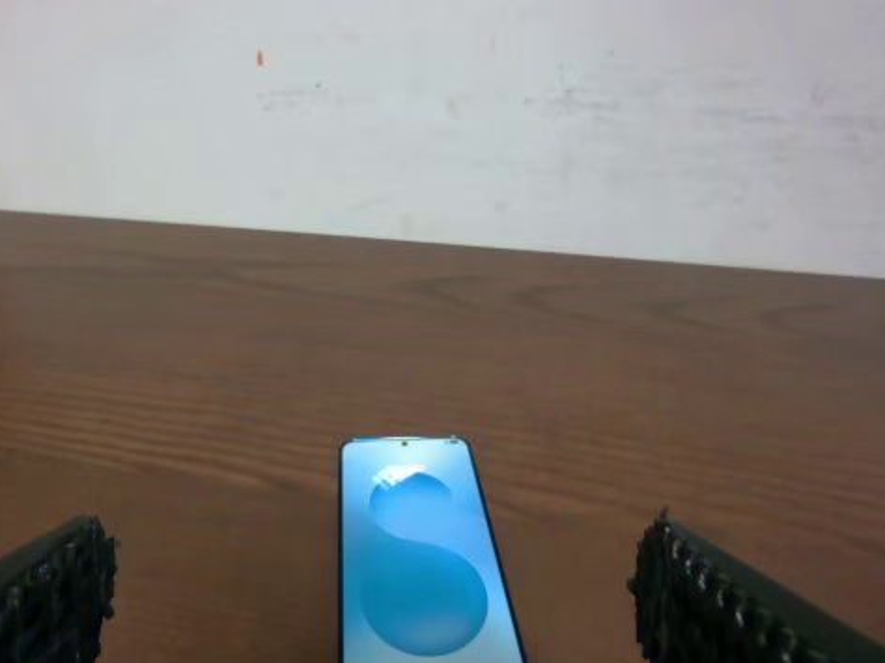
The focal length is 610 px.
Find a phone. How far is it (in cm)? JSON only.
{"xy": [426, 622], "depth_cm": 25.3}
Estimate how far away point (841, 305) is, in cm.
52.6
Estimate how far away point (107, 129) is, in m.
0.600
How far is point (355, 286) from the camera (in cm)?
53.1
